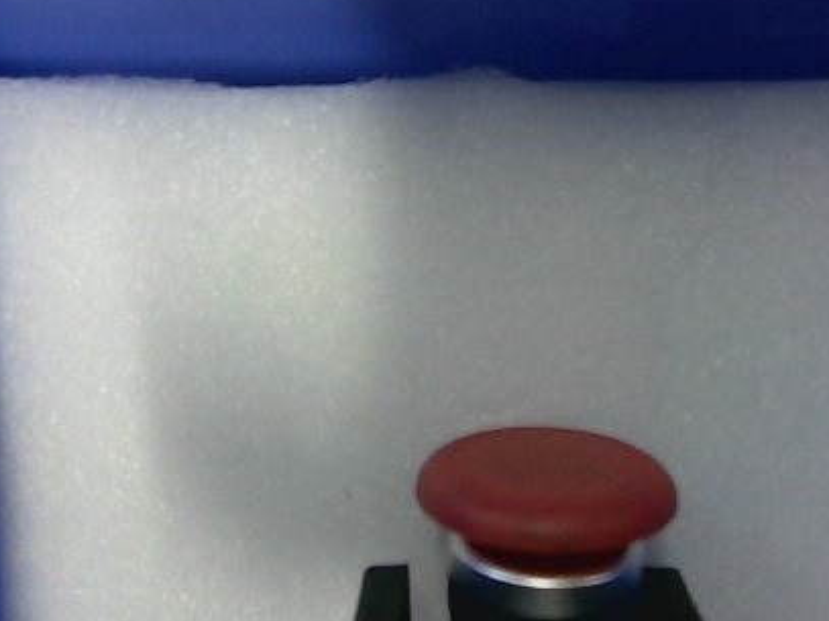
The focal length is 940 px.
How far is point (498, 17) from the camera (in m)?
0.147
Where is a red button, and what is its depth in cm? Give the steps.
Position in the image: (544, 501)
Opposite edges: (420, 500), (675, 500)
Apparent span = 675 − 420 = 255 px
Actual span ≈ 3.7 cm
Distance = focal length × actual span ÷ apparent span = 940 × 3.7 ÷ 255 = 13.6 cm
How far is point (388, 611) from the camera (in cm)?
13.6
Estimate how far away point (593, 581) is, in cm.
13.0
